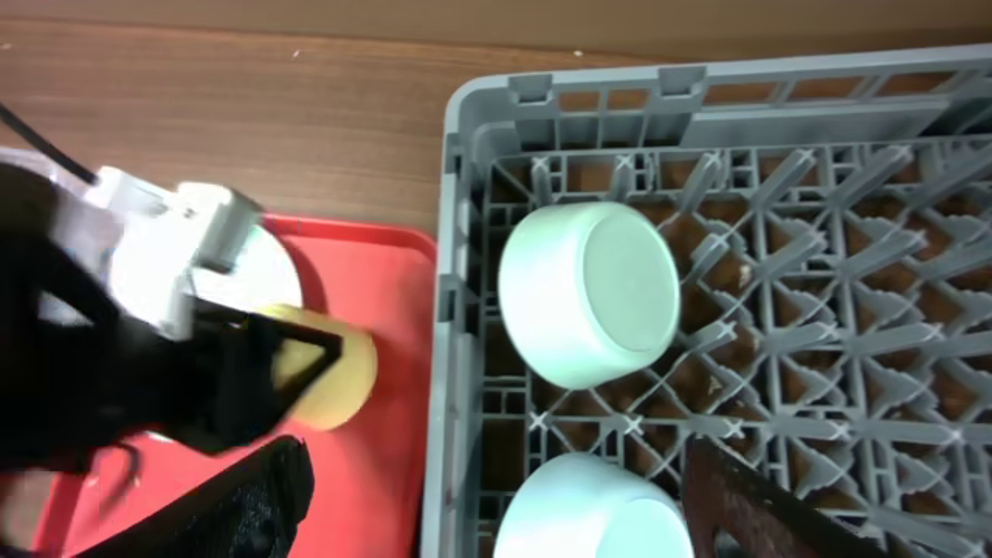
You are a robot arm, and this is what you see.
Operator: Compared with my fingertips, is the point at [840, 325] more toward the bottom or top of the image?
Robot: Top
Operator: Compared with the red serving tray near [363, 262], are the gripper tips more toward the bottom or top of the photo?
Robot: Bottom
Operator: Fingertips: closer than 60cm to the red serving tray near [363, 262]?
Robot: Yes
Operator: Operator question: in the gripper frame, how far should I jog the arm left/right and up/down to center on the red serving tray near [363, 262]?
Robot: Left 10.9cm and down 9.2cm
